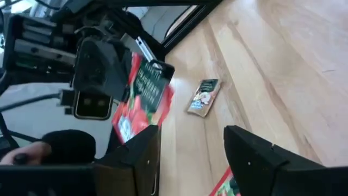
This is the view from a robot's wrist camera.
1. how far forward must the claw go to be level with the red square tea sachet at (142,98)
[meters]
0.031 m
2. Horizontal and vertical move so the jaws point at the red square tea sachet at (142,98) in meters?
Left 0.035 m and up 0.009 m
